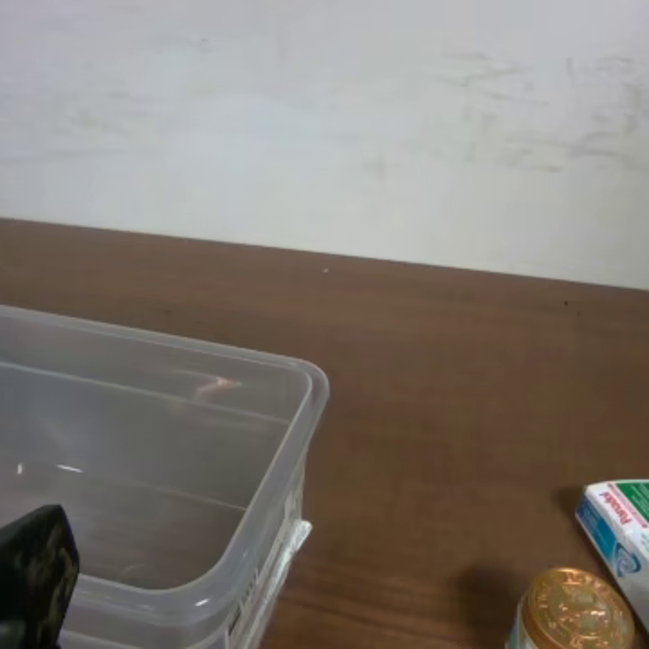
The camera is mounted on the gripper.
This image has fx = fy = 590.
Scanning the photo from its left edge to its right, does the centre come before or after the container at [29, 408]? After.
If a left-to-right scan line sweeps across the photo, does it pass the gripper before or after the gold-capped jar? Before.
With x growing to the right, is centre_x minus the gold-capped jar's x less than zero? Yes.
